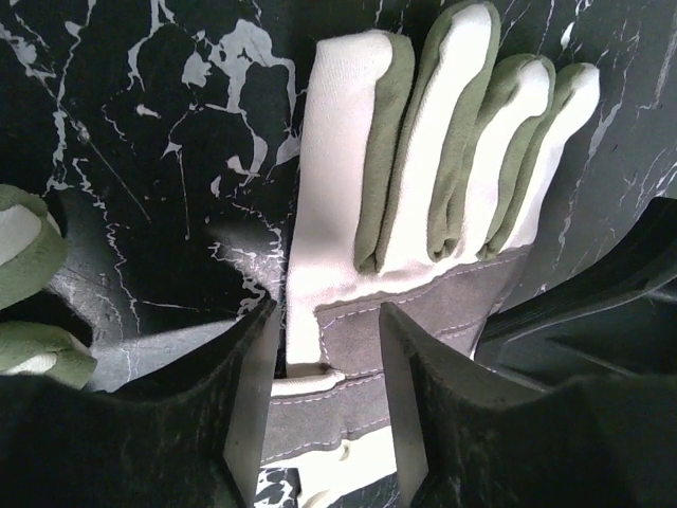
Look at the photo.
* **the spot at pixel column 632, row 72 z distance from camera:** 197 millimeters
* **the spot at pixel column 507, row 268 or the spot at pixel column 217, row 292 in front:** the spot at pixel column 217, row 292
* **the spot at pixel column 663, row 201 camera distance:** 206 millimeters
* **depth to the spot at pixel column 263, row 66:** 109 millimeters
* **estimated depth of the spot at pixel column 557, row 120:** 166 millimeters
